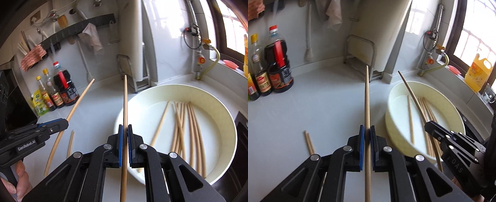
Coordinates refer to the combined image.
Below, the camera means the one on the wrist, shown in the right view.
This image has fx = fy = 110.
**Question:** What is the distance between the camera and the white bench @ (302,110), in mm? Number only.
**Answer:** 271

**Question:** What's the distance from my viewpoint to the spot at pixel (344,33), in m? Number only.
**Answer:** 0.423

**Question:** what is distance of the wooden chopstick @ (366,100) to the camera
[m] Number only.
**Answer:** 0.155

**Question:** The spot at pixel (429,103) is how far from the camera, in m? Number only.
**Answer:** 0.381

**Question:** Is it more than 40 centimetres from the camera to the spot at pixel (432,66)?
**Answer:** Yes

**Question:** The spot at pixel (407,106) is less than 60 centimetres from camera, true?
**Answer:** Yes

